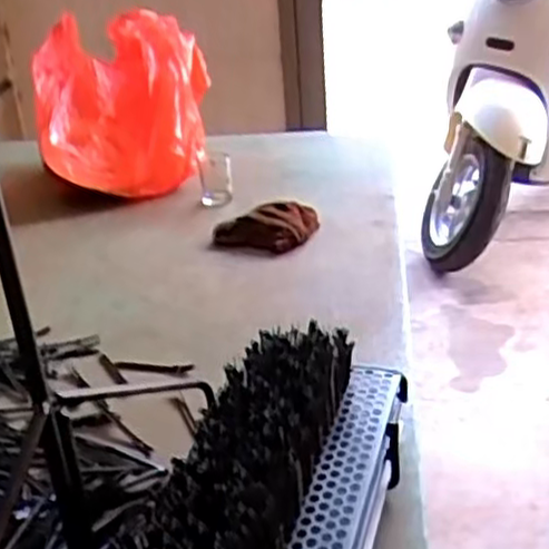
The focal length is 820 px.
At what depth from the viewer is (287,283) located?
102.2 centimetres

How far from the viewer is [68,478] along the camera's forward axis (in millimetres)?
471

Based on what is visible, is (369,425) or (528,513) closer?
(369,425)

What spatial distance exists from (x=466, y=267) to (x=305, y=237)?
1.131 meters

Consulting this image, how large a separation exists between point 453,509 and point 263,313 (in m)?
0.667

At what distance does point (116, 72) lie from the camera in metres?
1.306

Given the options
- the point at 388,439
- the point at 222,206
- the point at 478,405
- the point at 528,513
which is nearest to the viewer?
the point at 388,439

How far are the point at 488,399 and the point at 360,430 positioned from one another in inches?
44.13

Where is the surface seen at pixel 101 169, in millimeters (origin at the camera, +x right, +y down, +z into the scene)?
(-265, -161, 1273)

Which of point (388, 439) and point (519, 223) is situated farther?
point (519, 223)

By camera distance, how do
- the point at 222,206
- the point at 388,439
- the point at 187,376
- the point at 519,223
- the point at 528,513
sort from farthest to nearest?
1. the point at 519,223
2. the point at 528,513
3. the point at 222,206
4. the point at 187,376
5. the point at 388,439

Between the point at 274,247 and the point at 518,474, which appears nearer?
the point at 274,247

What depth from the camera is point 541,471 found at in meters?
1.526

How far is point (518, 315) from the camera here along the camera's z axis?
1983 millimetres

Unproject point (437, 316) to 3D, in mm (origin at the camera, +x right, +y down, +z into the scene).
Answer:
(396, 103, 1989)

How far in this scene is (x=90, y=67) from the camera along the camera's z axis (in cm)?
128.6

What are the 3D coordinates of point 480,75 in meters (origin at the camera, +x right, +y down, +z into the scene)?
(0.515, -0.499, 2.030)

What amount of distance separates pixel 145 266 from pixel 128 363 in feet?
0.768

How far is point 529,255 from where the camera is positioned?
2226mm

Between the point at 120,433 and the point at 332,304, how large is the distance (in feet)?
0.954

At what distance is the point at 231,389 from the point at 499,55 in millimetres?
1505

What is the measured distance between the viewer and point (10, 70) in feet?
6.896

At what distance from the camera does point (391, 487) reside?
0.680 meters
